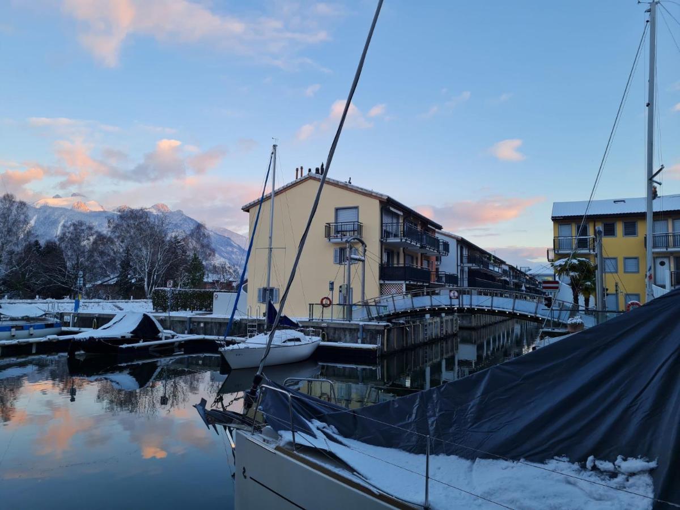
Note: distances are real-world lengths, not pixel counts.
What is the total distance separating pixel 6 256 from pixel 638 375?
200 feet

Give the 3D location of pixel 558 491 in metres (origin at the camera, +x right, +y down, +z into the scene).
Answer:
(1.93, 2.09, 4.07)

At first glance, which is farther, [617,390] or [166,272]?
[166,272]

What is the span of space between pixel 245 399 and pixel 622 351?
5451 mm

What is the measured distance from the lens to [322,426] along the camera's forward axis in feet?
20.0

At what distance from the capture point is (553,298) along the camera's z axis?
75.8ft

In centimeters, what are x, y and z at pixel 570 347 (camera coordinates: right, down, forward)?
(227, 91, 455)

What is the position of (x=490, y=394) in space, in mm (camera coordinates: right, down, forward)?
(1592, 1472, 4875)

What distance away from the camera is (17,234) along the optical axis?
52.5m

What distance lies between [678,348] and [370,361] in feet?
78.3

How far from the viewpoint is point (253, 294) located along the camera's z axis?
1559 inches

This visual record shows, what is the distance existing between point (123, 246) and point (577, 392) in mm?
68882

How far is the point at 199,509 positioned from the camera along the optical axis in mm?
8234

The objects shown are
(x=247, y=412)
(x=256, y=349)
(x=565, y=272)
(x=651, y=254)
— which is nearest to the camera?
(x=247, y=412)

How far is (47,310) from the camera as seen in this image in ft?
145

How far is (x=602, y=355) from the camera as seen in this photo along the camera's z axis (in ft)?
14.2

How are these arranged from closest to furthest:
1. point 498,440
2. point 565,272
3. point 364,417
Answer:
point 498,440
point 364,417
point 565,272

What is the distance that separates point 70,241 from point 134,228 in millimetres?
12283

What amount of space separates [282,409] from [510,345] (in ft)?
125

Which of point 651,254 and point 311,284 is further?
point 311,284

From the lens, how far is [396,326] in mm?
30781

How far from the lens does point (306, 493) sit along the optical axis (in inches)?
196

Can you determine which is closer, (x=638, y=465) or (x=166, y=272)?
(x=638, y=465)
